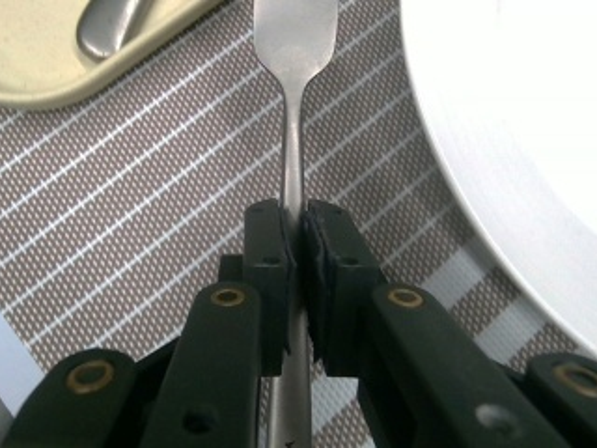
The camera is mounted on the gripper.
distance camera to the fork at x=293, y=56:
9.9 centimeters
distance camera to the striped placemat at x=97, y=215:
12.2 centimeters
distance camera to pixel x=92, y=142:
12.6 centimeters
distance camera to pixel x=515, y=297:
13.4 centimeters
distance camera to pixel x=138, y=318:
11.9 centimeters
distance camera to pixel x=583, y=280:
10.5 centimeters
